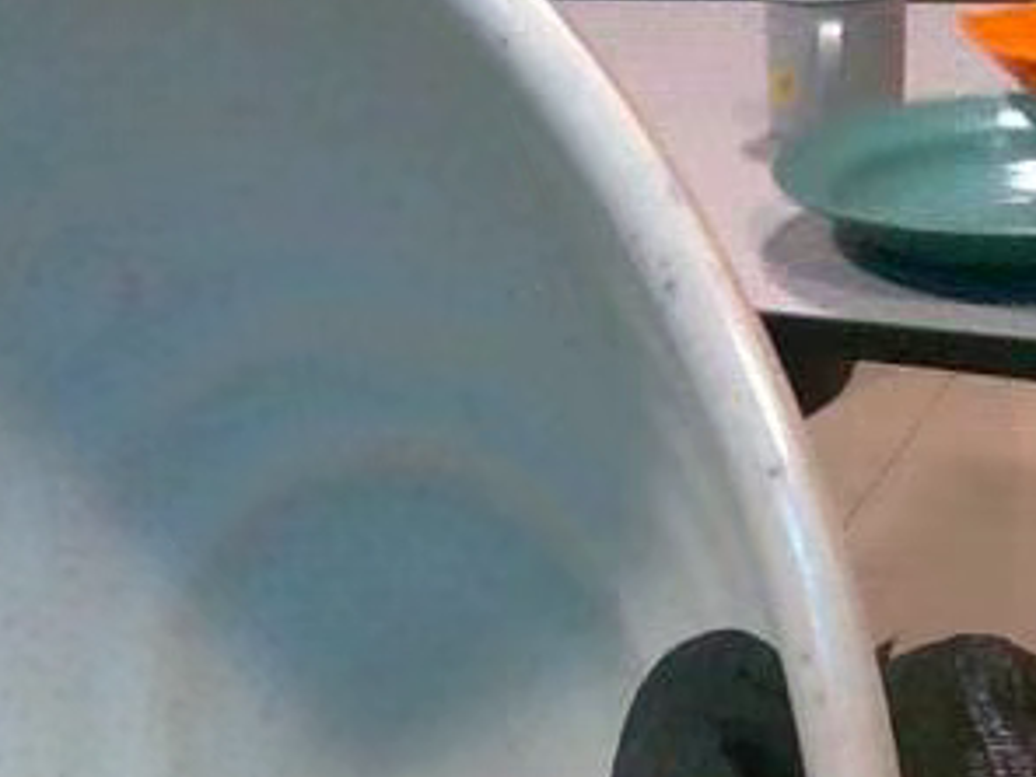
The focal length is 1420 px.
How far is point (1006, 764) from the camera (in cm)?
7.1
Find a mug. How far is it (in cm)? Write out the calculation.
Pixel: (827, 22)
Edges: (767, 58), (903, 45)
Span in the image = √((903 - 767)² + (58 - 45)²) = 137 px
Real span ≈ 7.5 cm
Depth = focal length · real span / span in the image = 1420 · 7.5 / 137 = 77.7 cm
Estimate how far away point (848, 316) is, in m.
0.571
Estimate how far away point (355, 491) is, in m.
0.128
